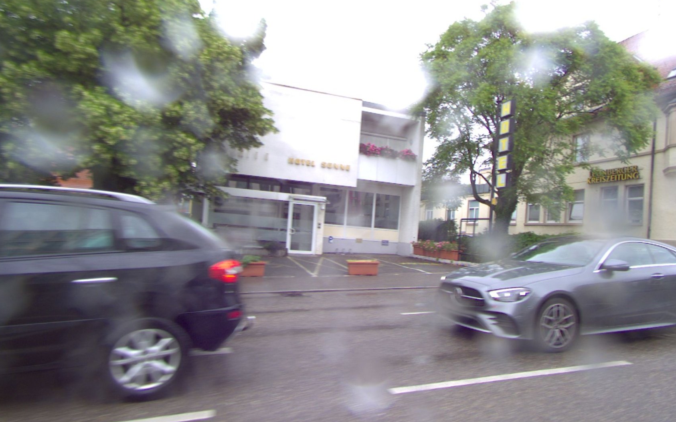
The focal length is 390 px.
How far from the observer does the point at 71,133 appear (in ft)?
29.8

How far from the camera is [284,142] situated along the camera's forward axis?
17.5 m

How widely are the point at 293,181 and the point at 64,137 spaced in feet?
37.5

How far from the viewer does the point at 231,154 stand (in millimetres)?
16858

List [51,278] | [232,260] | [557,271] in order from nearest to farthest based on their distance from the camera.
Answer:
[51,278] < [232,260] < [557,271]

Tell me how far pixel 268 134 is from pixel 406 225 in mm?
7953

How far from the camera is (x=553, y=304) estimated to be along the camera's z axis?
4.87 m

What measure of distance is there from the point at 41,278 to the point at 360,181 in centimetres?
1755

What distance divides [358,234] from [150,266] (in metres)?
17.1

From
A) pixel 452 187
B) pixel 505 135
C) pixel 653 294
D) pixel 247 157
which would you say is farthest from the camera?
pixel 452 187

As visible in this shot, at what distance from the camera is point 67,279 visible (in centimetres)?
304

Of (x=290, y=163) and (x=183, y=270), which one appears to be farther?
(x=290, y=163)

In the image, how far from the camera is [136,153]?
10.5 m

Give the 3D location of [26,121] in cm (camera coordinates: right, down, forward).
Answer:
(-718, -198, 921)

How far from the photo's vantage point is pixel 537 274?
4859mm

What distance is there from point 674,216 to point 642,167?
2896 mm

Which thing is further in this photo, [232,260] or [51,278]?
[232,260]

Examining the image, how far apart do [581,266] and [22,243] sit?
20.1 feet

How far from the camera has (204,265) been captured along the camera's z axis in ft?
11.2

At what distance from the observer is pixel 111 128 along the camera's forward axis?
8.82 metres

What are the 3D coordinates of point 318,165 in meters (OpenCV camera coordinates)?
(-0.88, -1.98, 17.98)

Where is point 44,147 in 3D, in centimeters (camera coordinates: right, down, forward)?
(-673, -139, 915)

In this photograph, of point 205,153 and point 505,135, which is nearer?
point 205,153
